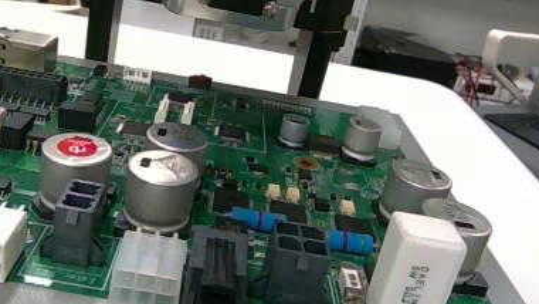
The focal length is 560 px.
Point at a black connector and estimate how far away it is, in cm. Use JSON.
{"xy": [299, 273], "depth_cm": 11.9}
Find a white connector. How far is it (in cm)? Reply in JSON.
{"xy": [149, 279], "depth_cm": 11.3}
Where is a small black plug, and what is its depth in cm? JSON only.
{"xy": [216, 281], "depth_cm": 11.4}
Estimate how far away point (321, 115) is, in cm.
24.0
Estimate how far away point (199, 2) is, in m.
0.146
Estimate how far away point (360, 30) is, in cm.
288.3
